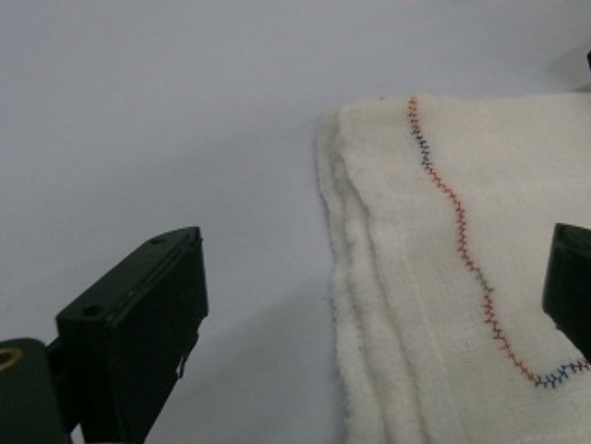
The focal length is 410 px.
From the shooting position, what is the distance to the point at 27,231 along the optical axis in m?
0.151

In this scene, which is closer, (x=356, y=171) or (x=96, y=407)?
(x=96, y=407)

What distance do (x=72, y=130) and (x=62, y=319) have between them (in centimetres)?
13.6

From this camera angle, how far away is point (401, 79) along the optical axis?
0.197 meters

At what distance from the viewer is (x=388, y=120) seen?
0.570 ft

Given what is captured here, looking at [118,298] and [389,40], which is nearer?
[118,298]

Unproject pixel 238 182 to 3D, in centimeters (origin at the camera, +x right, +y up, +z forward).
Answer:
(-2.2, 1.6, 16.4)

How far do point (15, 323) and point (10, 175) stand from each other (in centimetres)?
6.1

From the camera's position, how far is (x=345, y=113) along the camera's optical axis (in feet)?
0.580

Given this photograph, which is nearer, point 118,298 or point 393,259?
point 118,298

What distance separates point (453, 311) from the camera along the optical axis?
0.135 meters

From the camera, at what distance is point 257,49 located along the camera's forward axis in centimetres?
20.5

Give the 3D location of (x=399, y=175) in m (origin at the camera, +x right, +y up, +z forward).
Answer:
(0.043, 0.019, 0.163)

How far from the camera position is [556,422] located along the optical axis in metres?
0.116

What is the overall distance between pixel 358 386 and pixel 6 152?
16.0cm

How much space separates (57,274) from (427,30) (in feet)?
0.688

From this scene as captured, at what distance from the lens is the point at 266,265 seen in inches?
5.75

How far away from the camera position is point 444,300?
0.450 feet

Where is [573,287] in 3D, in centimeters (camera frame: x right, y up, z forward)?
(5.7, -1.3, 7.7)

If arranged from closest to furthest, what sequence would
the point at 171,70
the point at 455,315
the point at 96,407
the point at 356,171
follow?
the point at 96,407 < the point at 455,315 < the point at 356,171 < the point at 171,70

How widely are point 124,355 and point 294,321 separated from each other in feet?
0.248

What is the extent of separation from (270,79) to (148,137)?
0.062 m

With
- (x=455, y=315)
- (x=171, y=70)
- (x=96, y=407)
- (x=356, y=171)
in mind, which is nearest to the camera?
(x=96, y=407)
